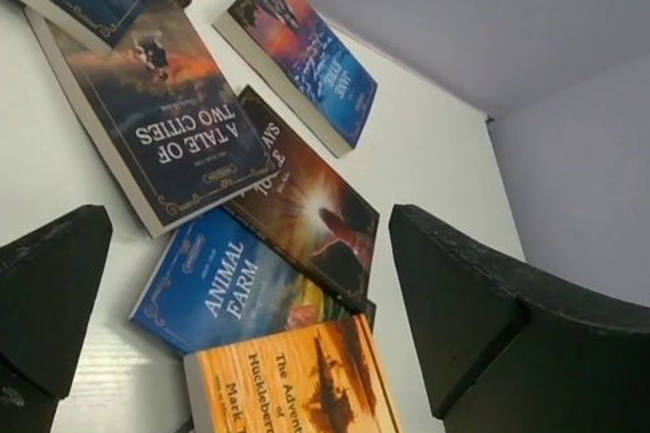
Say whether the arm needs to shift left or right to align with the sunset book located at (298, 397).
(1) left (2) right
2
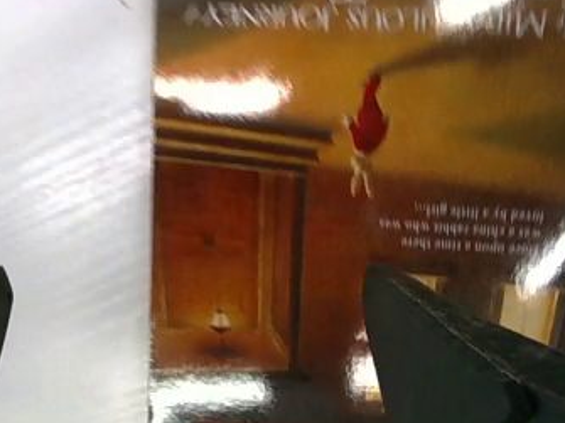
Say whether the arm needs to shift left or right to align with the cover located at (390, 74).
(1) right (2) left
1
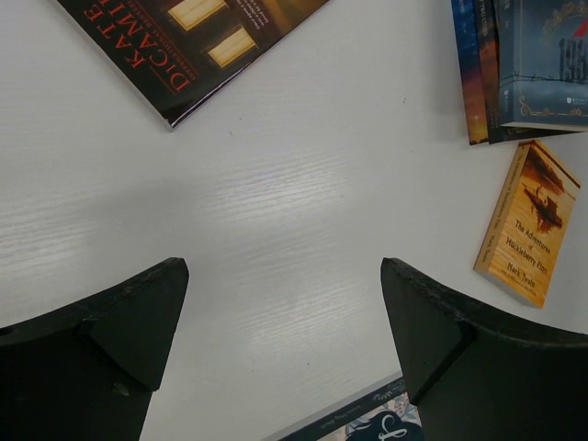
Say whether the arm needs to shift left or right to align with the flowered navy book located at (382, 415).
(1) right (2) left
1
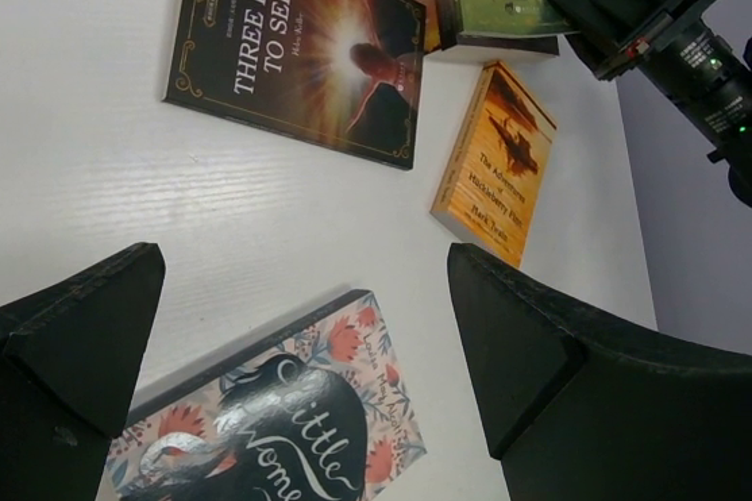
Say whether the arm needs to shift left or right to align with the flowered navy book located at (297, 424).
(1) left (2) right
1
